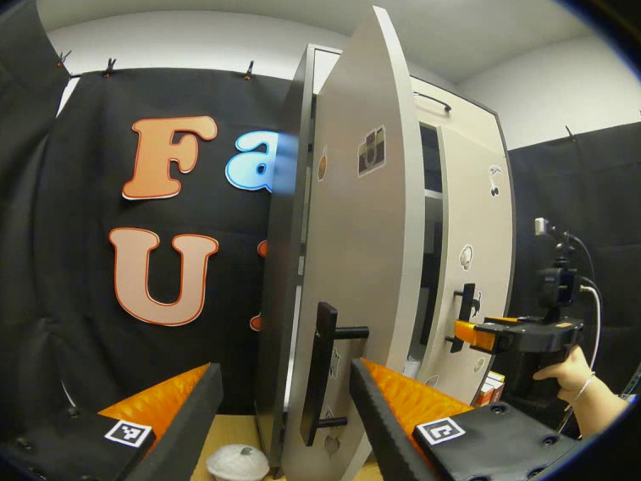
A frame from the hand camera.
The distance between the lens and the point at 182,88 is 68.5cm.
The point at 490,163 lies at roughly 52.0cm from the camera.
The point at 317,277 lies at a distance from the point at 384,222 of about 16.2cm.
The camera's distance to the point at 119,345 is greater than its distance to the point at 384,222 by 43.1cm.
When the point at 465,122 and the point at 317,277 are compared by distance to the camera, the closer is the point at 317,277.
From where the picture was taken, the point at 242,200 is about 74.5cm away.
